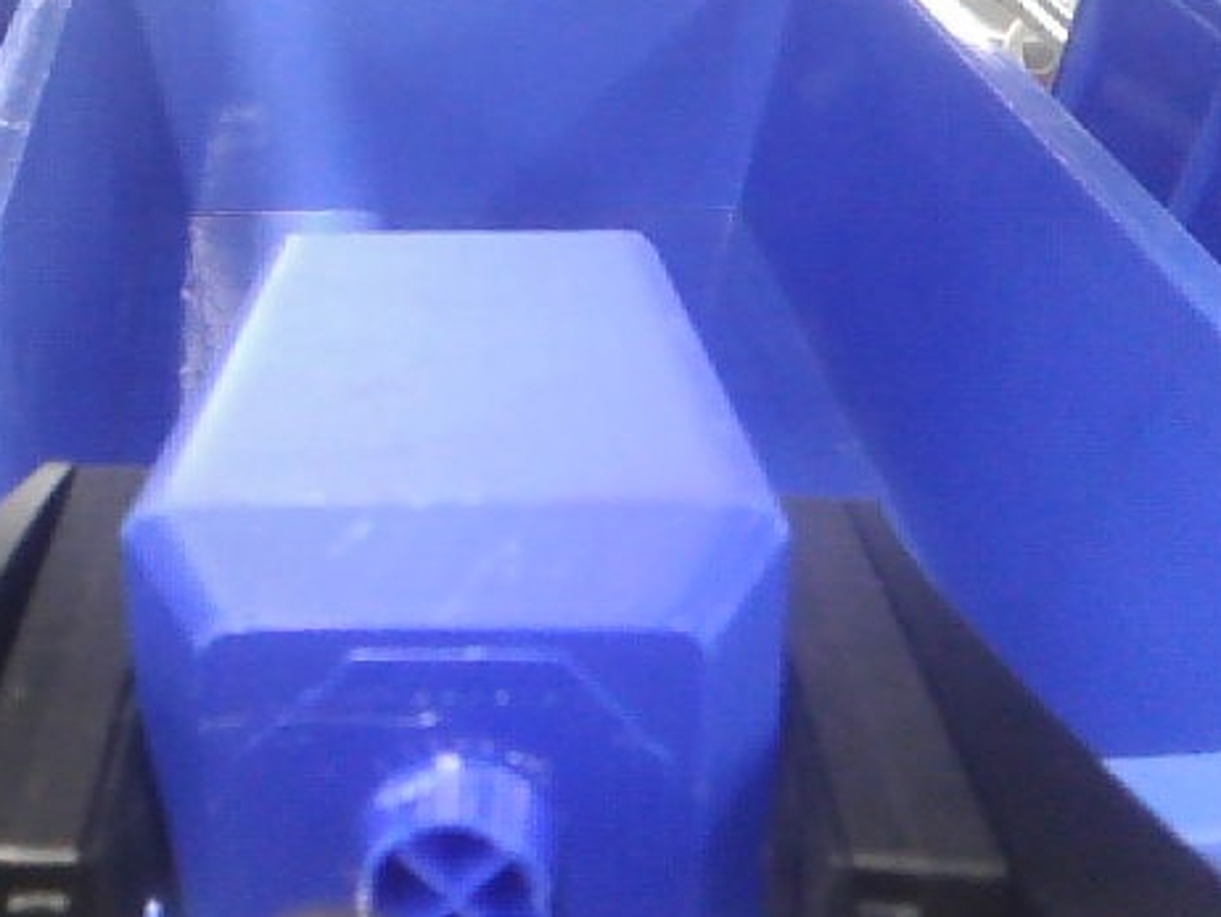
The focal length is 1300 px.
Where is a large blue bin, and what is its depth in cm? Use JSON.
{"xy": [955, 321], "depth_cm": 46.9}
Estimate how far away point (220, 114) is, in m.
0.626
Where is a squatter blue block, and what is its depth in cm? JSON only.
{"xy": [461, 535], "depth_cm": 8.3}
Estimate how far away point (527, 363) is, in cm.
10.7
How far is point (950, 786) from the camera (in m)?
0.080
